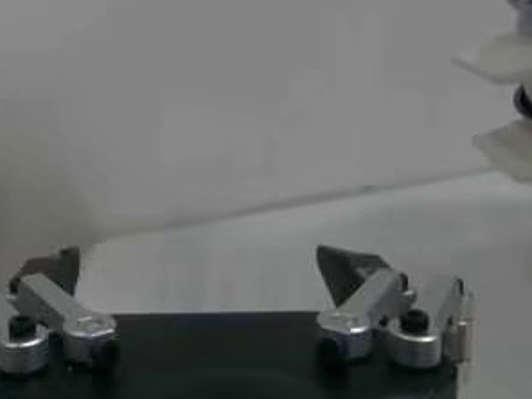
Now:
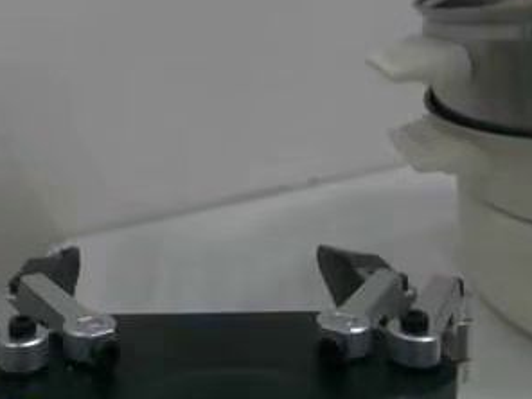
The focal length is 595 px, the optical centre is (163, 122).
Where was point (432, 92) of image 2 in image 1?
[524, 96]
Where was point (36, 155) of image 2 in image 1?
[79, 150]
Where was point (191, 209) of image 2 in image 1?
[236, 211]
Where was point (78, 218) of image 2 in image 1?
[120, 217]
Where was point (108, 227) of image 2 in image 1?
[150, 226]
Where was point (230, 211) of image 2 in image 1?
[279, 215]
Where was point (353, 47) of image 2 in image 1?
[415, 48]
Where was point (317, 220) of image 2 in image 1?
[374, 228]
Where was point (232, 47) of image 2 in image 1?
[287, 45]
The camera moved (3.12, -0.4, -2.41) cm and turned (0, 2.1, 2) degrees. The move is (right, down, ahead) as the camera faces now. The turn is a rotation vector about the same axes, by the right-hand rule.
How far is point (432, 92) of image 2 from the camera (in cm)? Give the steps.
In image 1: (524, 96)
Lens distortion: small
With the camera's turn undone = (524, 96) rotated by (0, -2.1, -2) degrees = (494, 85)
Disparity in x = 494 - 432 = 62 px
Pixels from centre = 494 - 163 = 331 px
Depth = (focal length * move right - pixels from centre * move ahead) / disparity = (595 * 3.12 - 331 * (-2.41)) / 62 = (1856.4 - (-797.71)) / 62 = 2654.11 / 62 = 42.8 cm
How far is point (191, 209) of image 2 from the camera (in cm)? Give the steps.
In image 1: (236, 211)
Lens distortion: small
With the camera's turn undone = (236, 211) rotated by (0, -2.1, -2) degrees = (217, 208)
Disparity in x = 217 - 191 = 26 px
Pixels from centre = 217 - 163 = 54 px
Depth = (focal length * move right - pixels from centre * move ahead) / disparity = (595 * 3.12 - 54 * (-2.41)) / 26 = (1856.4 - (-130.14)) / 26 = 1986.54 / 26 = 76.4 cm
